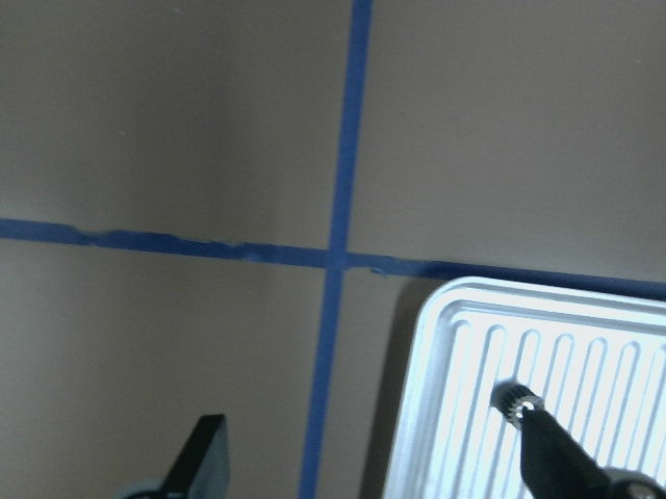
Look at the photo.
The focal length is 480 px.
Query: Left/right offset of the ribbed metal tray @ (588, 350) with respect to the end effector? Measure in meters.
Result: 0.128 metres to the right.
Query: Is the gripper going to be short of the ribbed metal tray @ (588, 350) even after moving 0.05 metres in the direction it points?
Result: Yes.
